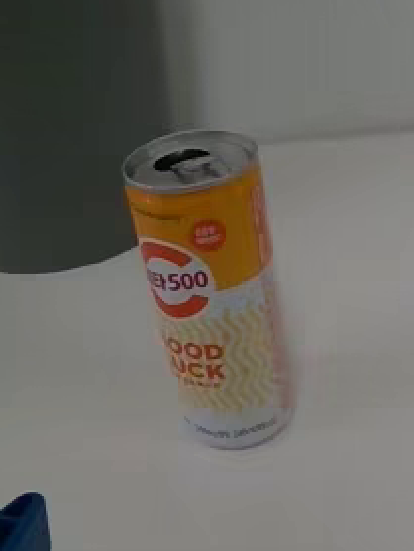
- Does the photo show a can? Answer yes or no.
- yes
- Find the distance between pixel (199, 179) and the camera. Roughly is fine.
- roughly 282 mm
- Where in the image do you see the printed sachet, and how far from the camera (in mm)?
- not found
